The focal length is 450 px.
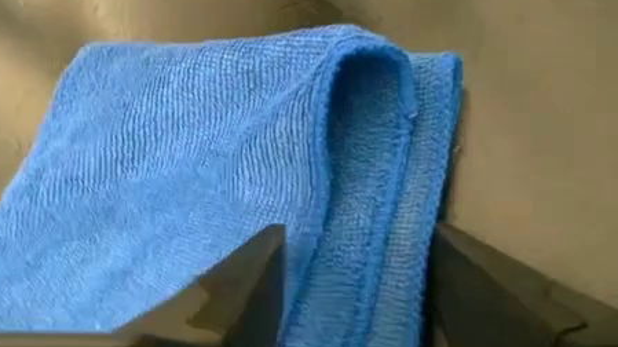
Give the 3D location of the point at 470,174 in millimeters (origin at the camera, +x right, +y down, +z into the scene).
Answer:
(38, 0, 104)

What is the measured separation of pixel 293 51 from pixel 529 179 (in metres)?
0.068

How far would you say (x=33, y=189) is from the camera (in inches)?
5.84

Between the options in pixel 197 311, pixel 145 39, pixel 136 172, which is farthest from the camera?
pixel 145 39

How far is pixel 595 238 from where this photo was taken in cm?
9.0

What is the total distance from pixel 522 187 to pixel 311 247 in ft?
0.161

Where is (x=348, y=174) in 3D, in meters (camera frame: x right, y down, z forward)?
(0.010, 0.000, 0.110)

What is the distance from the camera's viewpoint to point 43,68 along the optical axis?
0.619ft

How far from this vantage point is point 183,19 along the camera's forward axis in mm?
162

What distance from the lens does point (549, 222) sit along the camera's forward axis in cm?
9.4

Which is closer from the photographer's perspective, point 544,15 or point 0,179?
point 544,15

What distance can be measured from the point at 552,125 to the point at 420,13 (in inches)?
1.86

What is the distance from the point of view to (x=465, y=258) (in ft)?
0.277

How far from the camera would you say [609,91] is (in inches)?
3.82

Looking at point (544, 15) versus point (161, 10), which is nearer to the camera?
point (544, 15)

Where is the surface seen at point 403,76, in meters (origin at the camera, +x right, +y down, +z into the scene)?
(0.023, -0.024, 0.109)

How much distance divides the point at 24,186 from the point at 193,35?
3.03 inches

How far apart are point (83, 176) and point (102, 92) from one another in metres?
0.029

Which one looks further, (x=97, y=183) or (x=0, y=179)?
(x=0, y=179)

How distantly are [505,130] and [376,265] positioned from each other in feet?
0.143

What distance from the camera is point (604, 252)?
0.088 metres

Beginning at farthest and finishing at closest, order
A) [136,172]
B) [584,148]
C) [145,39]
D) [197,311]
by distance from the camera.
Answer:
1. [145,39]
2. [136,172]
3. [584,148]
4. [197,311]

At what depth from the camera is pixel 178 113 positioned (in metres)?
0.137
